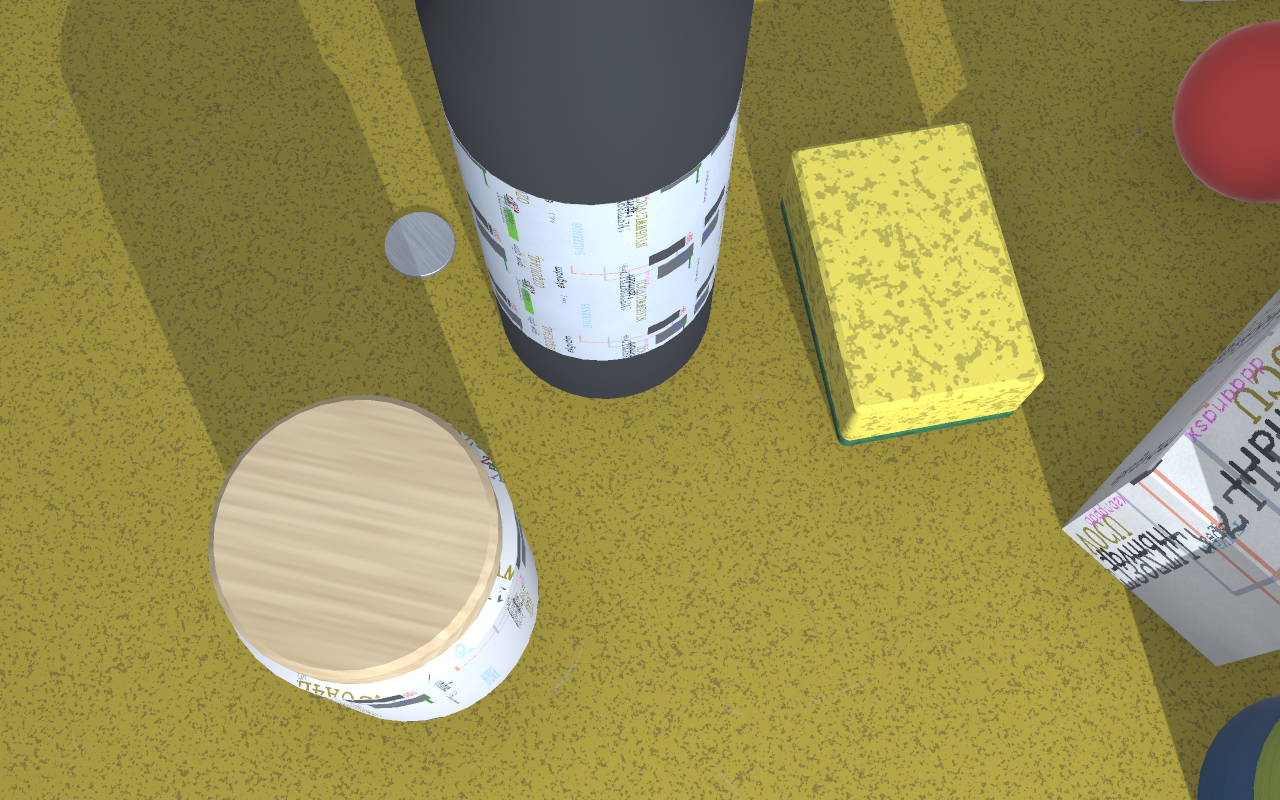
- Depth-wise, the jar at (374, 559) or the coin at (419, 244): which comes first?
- the jar
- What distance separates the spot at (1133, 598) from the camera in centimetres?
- about 43.1 centimeters
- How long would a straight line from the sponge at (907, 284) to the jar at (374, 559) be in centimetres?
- about 19.8 centimeters
